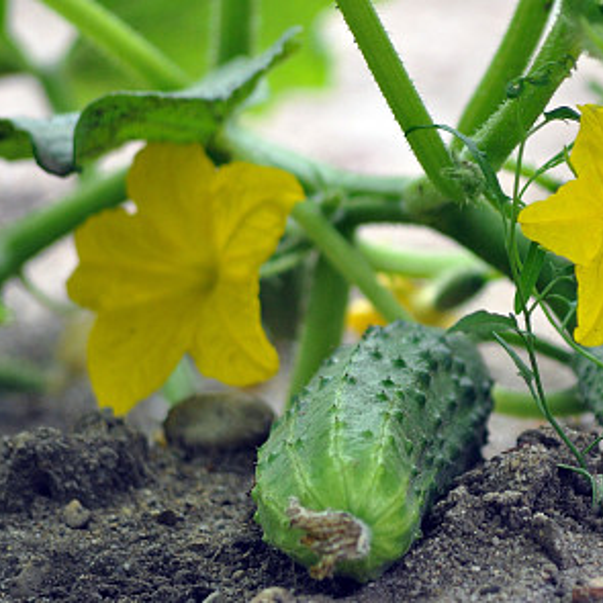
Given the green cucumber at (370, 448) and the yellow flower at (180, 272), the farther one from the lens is the yellow flower.
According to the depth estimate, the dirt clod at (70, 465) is 15.3 inches from the camera.
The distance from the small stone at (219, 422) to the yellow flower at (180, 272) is 1.5 inches.
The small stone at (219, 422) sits 16.5 inches from the camera.
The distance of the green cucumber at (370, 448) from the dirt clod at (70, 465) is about 3.4 inches.
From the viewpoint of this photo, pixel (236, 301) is 16.0 inches away.
